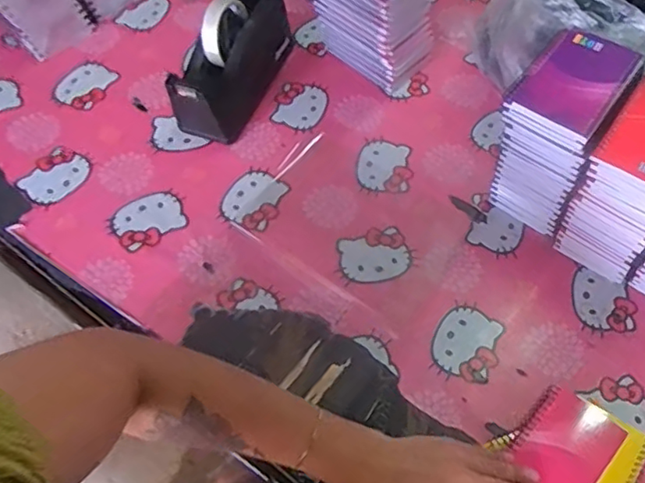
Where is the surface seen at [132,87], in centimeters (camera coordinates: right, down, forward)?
(-25.2, -21.9, 89.3)

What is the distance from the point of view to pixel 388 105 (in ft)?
2.645

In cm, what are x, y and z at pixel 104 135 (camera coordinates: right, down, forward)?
(-27.4, -14.2, 85.0)

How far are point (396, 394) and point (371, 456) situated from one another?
114 millimetres

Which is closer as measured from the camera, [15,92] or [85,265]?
[85,265]

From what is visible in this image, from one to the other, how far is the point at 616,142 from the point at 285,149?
1.437 ft

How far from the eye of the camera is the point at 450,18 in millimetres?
880

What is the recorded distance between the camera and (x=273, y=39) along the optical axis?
2.737 feet

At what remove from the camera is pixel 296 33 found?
35.53 inches

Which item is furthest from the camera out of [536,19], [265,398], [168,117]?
[168,117]

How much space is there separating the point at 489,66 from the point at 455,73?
0.056m

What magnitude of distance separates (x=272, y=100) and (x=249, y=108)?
3.5 centimetres

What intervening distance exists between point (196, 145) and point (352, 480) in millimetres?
503

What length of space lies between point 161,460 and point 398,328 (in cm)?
105.8

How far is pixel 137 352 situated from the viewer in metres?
0.450

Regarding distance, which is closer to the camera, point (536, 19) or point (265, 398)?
point (265, 398)

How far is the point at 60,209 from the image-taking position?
0.804 metres

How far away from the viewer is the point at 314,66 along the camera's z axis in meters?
0.869

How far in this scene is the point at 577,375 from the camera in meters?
0.579

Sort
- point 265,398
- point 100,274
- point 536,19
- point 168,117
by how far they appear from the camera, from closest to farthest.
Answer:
1. point 265,398
2. point 536,19
3. point 100,274
4. point 168,117

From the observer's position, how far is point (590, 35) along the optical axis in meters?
0.563

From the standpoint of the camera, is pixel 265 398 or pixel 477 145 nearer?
pixel 265 398

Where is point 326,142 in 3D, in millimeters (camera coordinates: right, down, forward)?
(14, -133, 785)
